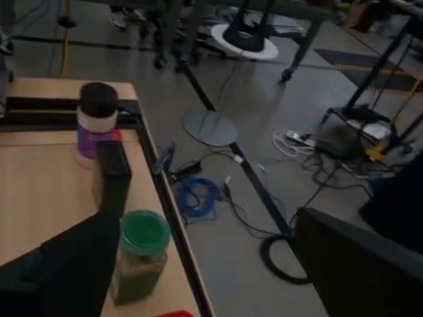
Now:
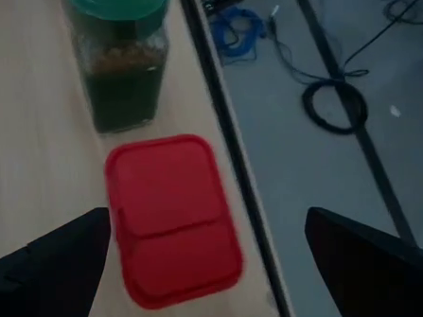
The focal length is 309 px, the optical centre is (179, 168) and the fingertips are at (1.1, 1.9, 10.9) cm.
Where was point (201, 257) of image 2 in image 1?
out of view
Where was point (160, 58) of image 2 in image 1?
[161, 264]
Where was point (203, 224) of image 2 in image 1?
out of view
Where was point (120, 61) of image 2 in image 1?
[142, 270]
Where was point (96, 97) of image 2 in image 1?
[123, 287]
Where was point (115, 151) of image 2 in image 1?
out of view
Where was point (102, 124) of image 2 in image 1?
[119, 300]
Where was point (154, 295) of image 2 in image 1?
out of view
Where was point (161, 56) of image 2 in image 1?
[162, 263]
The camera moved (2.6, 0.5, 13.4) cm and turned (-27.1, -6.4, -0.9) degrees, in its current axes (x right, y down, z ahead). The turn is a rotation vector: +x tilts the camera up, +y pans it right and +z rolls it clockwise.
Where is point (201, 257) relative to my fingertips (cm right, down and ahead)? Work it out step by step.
Same point in image 1: out of view, so can't triangulate
Depth ≈ 12.4 cm
Right of the camera = (x - centre x) * depth / focal length = (201 - 179) * 12.4 / 309 = 0.9 cm
Down from the camera = (y - centre y) * depth / focal length = (257 - 168) * 12.4 / 309 = 3.6 cm
From the fingertips = (right, down, depth) - fingertips = (0.9, 3.6, 12.4) - (1.1, 1.9, 10.9) = (-0.2, 1.7, 1.5) cm
Is that point where the fingertips would close? no
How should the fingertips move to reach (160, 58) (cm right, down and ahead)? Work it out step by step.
Same point in image 1: (161, 264)
Lens distortion: small
With the camera's turn undone = (161, 264) rotated by (27.1, 6.4, 0.9) degrees = (196, 114)
Parallax in y = 114 - 58 = 56 px
Pixels from centre = 114 - 168 = -54 px
Depth = (focal length * move down - pixels from centre * move ahead) / parallax = (309 * 0.5 - (-54) * 13.4) / 56 = (154.5 - (-723.6)) / 56 = 878.1 / 56 = 15.7 cm
Right of the camera = (x - centre x) * depth / focal length = (160 - 179) * 15.7 / 309 = -1.0 cm
Down from the camera = (y - centre y) * depth / focal length = (58 - 168) * 15.7 / 309 = -5.6 cm
From the fingertips = (right, down, depth) - fingertips = (-1.0, -5.6, 15.7) - (1.1, 1.9, 10.9) = (-2.1, -7.5, 4.8) cm
Is that point where the fingertips would close? no
